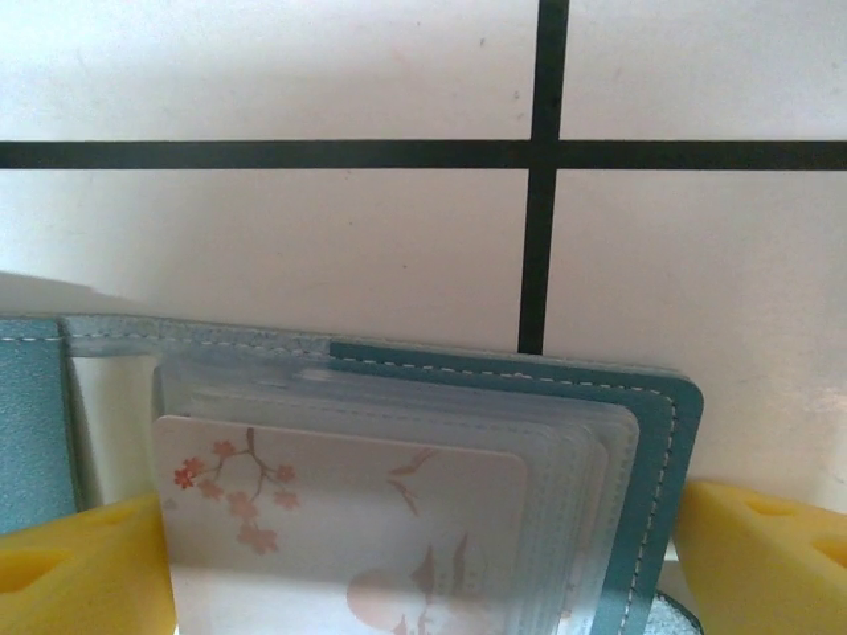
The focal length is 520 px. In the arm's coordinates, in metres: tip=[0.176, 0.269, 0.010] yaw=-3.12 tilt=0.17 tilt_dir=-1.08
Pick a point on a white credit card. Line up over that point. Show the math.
White credit card: pixel (344, 531)
Where the gripper would land: (434, 516)
Error right in the picture ≈ -0.013 m
Error up in the picture ≈ 0.006 m, after correcting for the viewing angle (in raw pixels, the point is below the landing spot)
Picture right, in the arm's axes = (cos(yaw), sin(yaw)) = (cos(-3.12), sin(-3.12)) = (-1.000, -0.022)
Picture up, in the arm's axes = (-sin(yaw), cos(yaw)) = (0.022, -1.000)
Move = error right × picture right + error up × picture up = -0.013 × (-1.000, -0.022) + 0.006 × (0.022, -1.000) = (0.013, -0.006) m
Goal = tip + move = (0.176, 0.269) + (0.013, -0.006) = (0.189, 0.263) m
Distance to move = √(0.013² + (-0.006)²) = 0.014 m
Lined up to begin with (within 0.02 m)? 0.014 < 0.02, so yes
